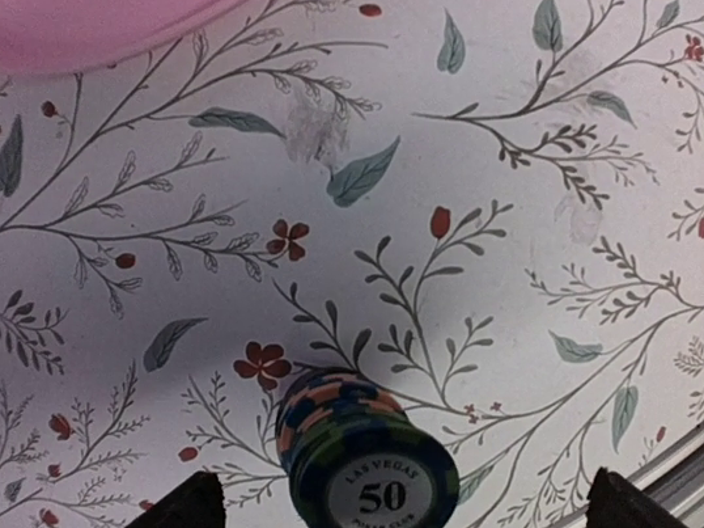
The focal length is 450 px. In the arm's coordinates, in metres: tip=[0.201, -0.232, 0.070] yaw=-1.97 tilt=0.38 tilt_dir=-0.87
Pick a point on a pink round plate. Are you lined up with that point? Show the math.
Pink round plate: pixel (58, 18)
Spot straight below the gripper: (402, 490)
Offset right in the picture ≈ -0.127 m
Offset up in the picture ≈ 0.149 m
Picture right, in the arm's axes = (cos(yaw), sin(yaw)) = (cos(-1.97), sin(-1.97)) = (-0.389, -0.921)
Picture up, in the arm's axes = (-sin(yaw), cos(yaw)) = (0.921, -0.389)
Move = offset right × picture right + offset up × picture up = -0.127 × (-0.389, -0.921) + 0.149 × (0.921, -0.389) = (0.187, 0.059) m
Target = tip + move = (0.201, -0.232) + (0.187, 0.059) = (0.388, -0.173) m
Distance to move = √(0.187² + 0.059²) = 0.196 m
Lined up (within 0.02 m)? 0.196 ≥ 0.02, so no
